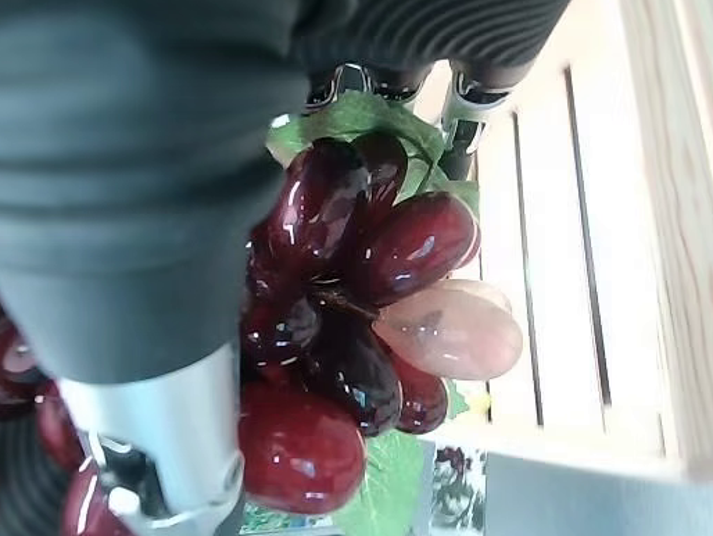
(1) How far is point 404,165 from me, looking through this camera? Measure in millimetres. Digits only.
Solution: 124
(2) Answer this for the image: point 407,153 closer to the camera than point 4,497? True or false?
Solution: False
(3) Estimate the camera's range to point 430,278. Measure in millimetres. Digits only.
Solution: 107
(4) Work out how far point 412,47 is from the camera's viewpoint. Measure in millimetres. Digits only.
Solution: 75
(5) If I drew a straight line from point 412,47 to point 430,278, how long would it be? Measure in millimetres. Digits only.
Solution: 50
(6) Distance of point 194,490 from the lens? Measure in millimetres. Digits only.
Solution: 65
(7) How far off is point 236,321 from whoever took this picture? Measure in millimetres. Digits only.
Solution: 60
